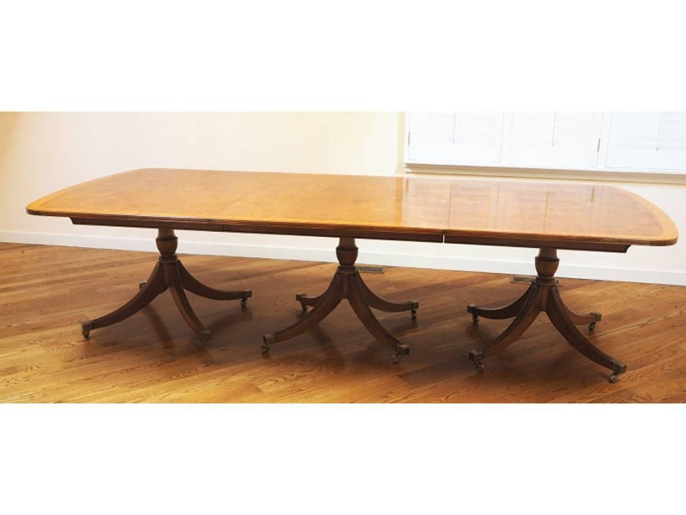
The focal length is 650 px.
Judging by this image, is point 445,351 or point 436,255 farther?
point 436,255

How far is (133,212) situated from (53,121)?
2220mm

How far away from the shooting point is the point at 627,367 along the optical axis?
2.60 m

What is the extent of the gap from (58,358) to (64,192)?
26.5 inches

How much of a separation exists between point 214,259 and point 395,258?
1.11 metres

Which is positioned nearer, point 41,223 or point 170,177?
point 170,177

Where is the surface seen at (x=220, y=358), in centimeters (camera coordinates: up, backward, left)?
(-41, -265, 50)

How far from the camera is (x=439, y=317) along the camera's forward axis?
3104 millimetres

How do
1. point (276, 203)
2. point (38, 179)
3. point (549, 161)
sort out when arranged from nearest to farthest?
point (276, 203), point (549, 161), point (38, 179)

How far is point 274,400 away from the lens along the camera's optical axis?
2.33 metres

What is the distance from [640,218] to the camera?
2305 millimetres

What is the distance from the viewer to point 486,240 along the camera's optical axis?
2.17m

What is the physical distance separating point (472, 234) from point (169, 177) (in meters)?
1.51

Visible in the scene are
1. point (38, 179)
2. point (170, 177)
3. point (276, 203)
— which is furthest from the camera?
point (38, 179)

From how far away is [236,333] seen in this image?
2.89 meters

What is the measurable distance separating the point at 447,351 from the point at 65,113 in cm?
288

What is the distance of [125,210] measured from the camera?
2.37m

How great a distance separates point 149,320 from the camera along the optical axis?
9.96ft

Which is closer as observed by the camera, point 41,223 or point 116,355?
point 116,355

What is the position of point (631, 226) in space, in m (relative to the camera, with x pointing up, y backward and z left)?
(0.11, -2.20, -0.97)

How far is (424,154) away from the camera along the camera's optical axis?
145 inches

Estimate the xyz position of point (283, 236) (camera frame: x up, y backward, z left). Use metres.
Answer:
(0.13, -4.05, 0.37)

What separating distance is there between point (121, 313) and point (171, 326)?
22 cm
